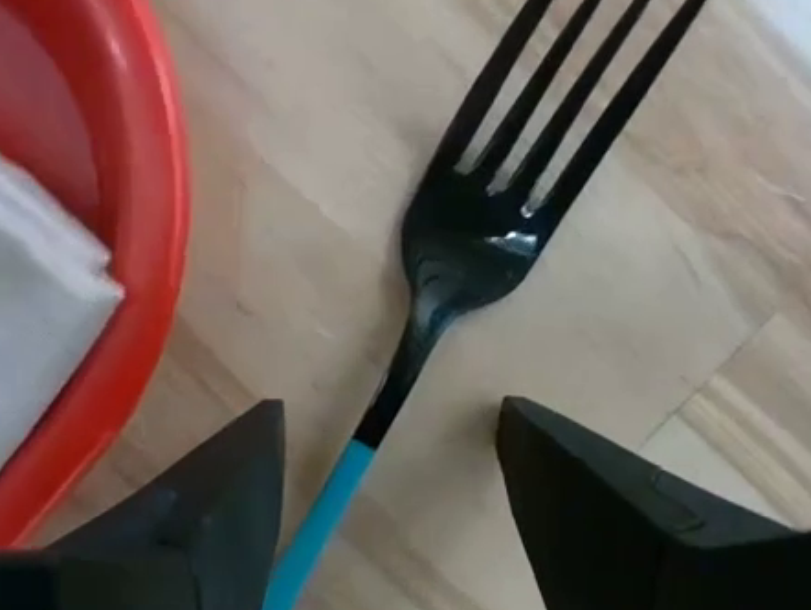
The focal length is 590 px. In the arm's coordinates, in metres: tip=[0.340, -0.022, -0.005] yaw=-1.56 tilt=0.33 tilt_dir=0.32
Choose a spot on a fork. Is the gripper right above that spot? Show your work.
Fork: pixel (481, 254)
Going straight down, the gripper lands at: (391, 421)
Offset right in the picture ≈ 0.015 m
Offset up in the picture ≈ 0.030 m
Picture right, in the arm's axes = (cos(yaw), sin(yaw)) = (cos(-1.56), sin(-1.56)) = (0.011, -1.000)
Picture up, in the arm's axes = (-sin(yaw), cos(yaw)) = (1.000, 0.011)
Move = offset right * picture right + offset up * picture up = 0.015 * (0.011, -1.000) + 0.030 * (1.000, 0.011) = (0.030, -0.015) m
New position = tip + move = (0.340, -0.022) + (0.030, -0.015) = (0.370, -0.037) m
Length of the move = sqrt(0.030^2 + (-0.015)^2) = 0.034 m
Lined up (within 0.02 m)? 0.034 >= 0.02, so no
